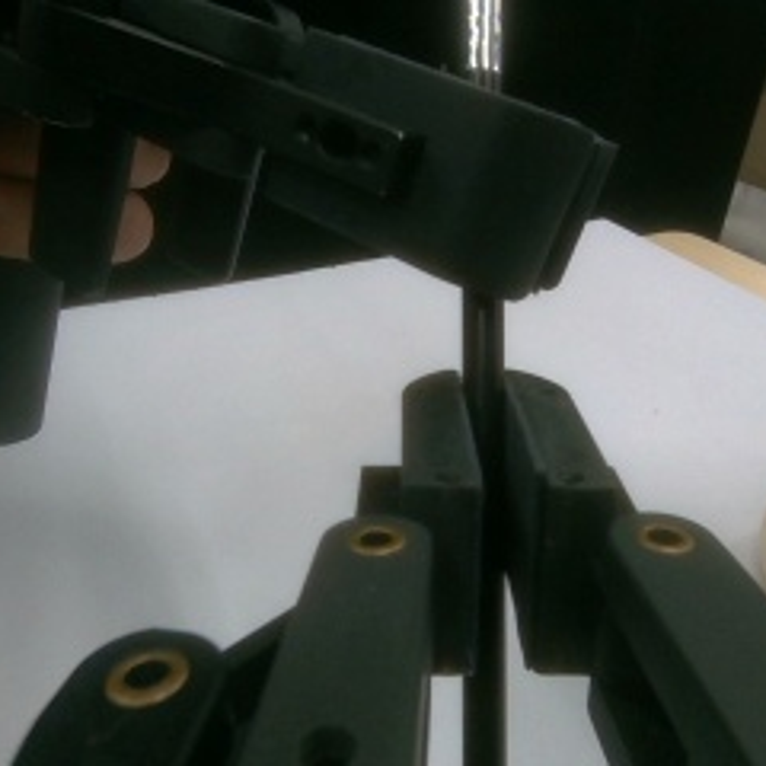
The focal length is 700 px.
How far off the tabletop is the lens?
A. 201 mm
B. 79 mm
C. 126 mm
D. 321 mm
A
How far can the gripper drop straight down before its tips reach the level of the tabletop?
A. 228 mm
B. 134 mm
B
